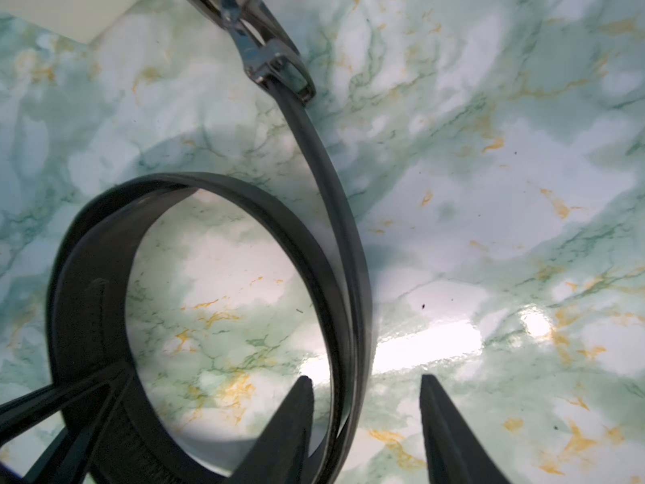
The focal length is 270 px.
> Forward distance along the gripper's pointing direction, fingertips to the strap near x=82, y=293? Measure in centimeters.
6.8
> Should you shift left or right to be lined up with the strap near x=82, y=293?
left
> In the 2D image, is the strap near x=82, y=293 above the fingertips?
yes
